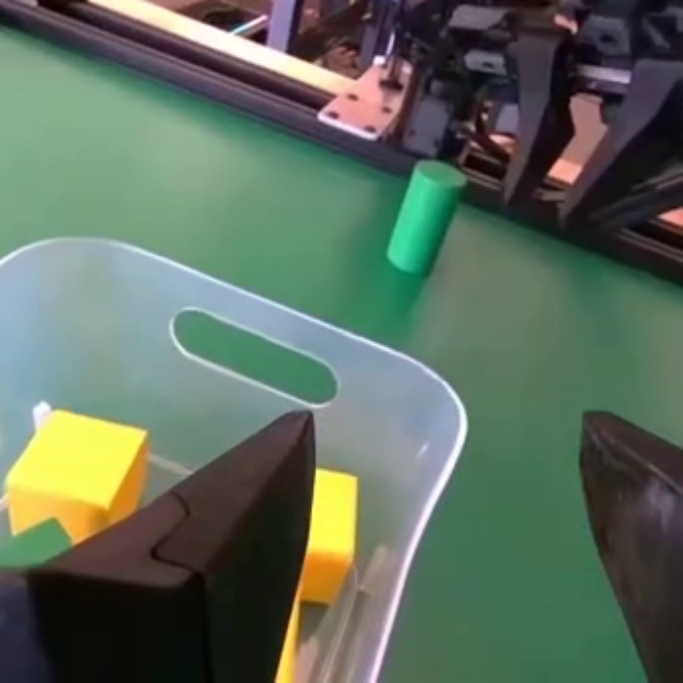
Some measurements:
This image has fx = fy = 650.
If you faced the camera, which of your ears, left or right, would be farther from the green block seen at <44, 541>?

left

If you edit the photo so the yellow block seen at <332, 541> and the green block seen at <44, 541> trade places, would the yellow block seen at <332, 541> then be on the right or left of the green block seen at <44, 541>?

left

